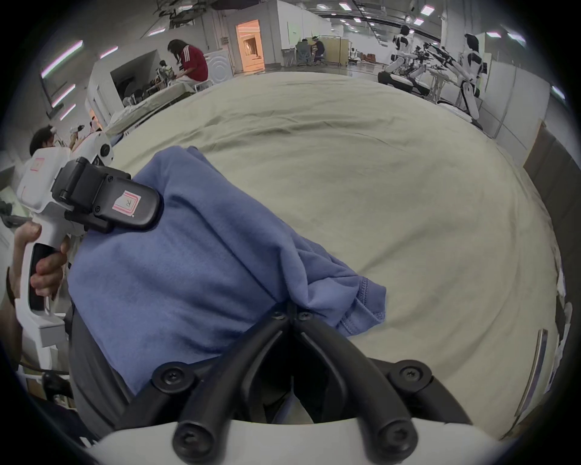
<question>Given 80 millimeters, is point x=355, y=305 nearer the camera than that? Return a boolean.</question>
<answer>false</answer>
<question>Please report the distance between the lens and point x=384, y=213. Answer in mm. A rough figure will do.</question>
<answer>129</answer>
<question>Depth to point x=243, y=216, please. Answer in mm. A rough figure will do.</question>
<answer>106</answer>
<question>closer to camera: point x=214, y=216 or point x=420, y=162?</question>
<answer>point x=214, y=216</answer>
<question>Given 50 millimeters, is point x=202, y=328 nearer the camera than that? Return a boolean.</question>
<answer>false</answer>
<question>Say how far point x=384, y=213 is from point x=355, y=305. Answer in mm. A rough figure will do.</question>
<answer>79</answer>
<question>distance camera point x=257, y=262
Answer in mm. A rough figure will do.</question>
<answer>104</answer>
